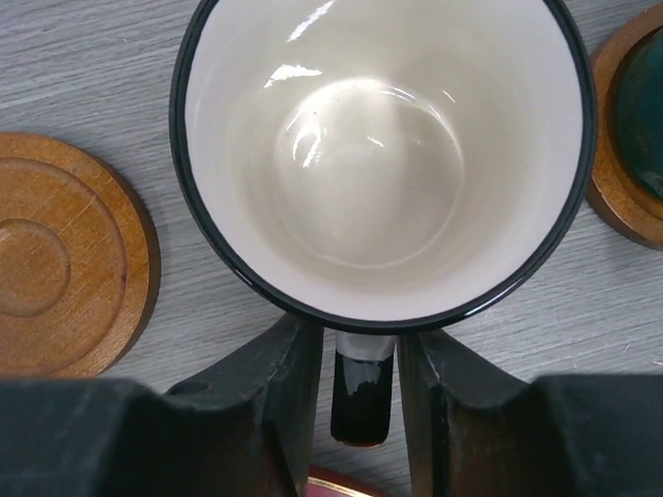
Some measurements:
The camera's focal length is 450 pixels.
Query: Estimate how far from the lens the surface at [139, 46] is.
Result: 198 millimeters
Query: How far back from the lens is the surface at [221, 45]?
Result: 98 millimeters
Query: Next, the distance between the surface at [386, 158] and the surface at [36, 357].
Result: 168 millimeters
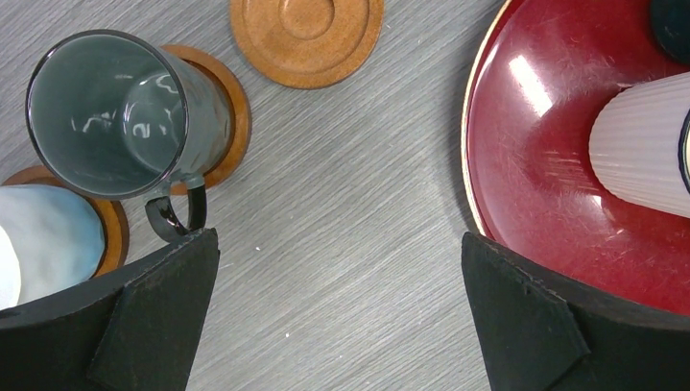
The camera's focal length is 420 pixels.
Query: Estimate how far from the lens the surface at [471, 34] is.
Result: 295 millimeters
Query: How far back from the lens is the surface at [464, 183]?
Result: 283 millimeters
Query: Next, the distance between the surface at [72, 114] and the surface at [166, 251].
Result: 181 millimeters
